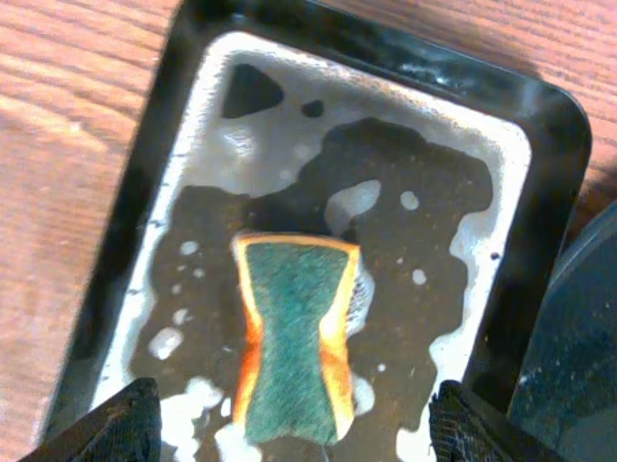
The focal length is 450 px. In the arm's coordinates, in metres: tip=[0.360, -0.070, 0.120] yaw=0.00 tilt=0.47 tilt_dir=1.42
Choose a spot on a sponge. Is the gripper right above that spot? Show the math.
Sponge: pixel (298, 267)
Spot straight below the gripper: (277, 324)
Error right in the image ≈ 0.009 m
Error up in the image ≈ 0.025 m
Image right, in the arm's axes = (cos(yaw), sin(yaw)) = (cos(0.00), sin(0.00)) = (1.000, 0.000)
Image up, in the arm's axes = (-sin(yaw), cos(yaw)) = (0.000, 1.000)
Move = error right × image right + error up × image up = 0.009 × (1.000, 0.000) + 0.025 × (0.000, 1.000) = (0.009, 0.025) m
New position = tip + move = (0.360, -0.070) + (0.009, 0.025) = (0.369, -0.045) m
Length of the move = √(0.009² + 0.025²) = 0.027 m
Lined up (within 0.02 m)? 0.027 ≥ 0.02, so no
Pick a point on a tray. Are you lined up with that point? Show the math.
Tray: pixel (328, 128)
Spot straight below the gripper: (277, 324)
Error right in the image ≈ 0.025 m
Error up in the image ≈ 0.093 m
Image right, in the arm's axes = (cos(yaw), sin(yaw)) = (cos(0.00), sin(0.00)) = (1.000, 0.000)
Image up, in the arm's axes = (-sin(yaw), cos(yaw)) = (0.000, 1.000)
Move = error right × image right + error up × image up = 0.025 × (1.000, 0.000) + 0.093 × (0.000, 1.000) = (0.025, 0.093) m
New position = tip + move = (0.360, -0.070) + (0.025, 0.093) = (0.385, 0.023) m
Length of the move = √(0.025² + 0.093²) = 0.096 m
Lined up (within 0.02 m)? 0.096 ≥ 0.02, so no
